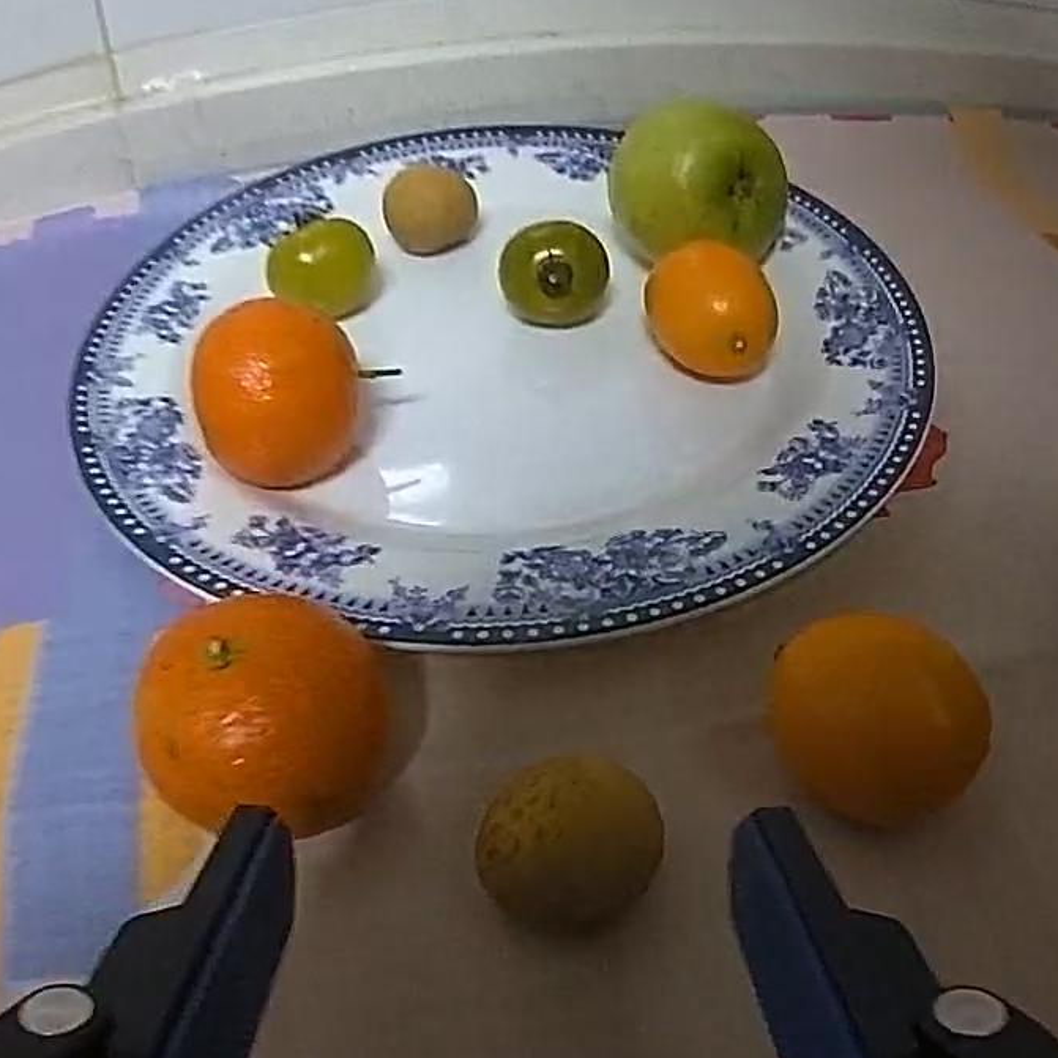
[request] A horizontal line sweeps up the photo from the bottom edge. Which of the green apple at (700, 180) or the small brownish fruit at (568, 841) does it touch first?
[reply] The small brownish fruit.
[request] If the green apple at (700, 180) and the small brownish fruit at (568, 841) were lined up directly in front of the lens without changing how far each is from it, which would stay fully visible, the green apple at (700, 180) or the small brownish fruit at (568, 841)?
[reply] The small brownish fruit.
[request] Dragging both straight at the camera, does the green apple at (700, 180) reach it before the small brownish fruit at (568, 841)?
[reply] No.
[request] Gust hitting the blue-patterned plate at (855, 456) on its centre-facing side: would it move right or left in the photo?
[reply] Right.
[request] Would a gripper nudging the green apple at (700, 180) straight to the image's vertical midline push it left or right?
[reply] Left.
